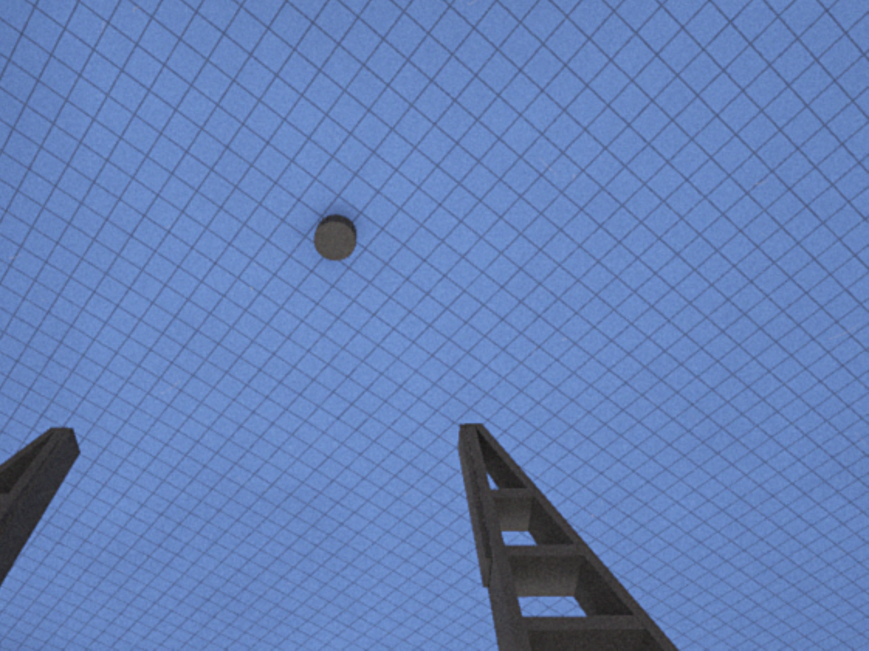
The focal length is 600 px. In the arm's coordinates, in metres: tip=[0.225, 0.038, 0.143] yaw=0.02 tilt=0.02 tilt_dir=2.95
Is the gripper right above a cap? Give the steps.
Cap: pixel (335, 237)
Where the gripper would land: (336, 170)
Gap right in the image ≈ -0.001 m
Gap up in the image ≈ -0.033 m
Image right, in the arm's axes = (cos(yaw), sin(yaw)) = (cos(0.02), sin(0.02)) = (1.000, 0.020)
Image up, in the arm's axes = (-sin(yaw), cos(yaw)) = (-0.020, 1.000)
Move = gap right · image right + gap up · image up = -0.001 · (1.000, 0.020) + (-0.033) · (-0.020, 1.000) = (0.000, -0.033) m
New position = tip + move = (0.225, 0.038) + (0.000, -0.033) = (0.225, 0.005) m
Length of the move = √(0.000² + (-0.033)²) = 0.033 m
Lined up (within 0.02 m)? 0.033 ≥ 0.02, so no
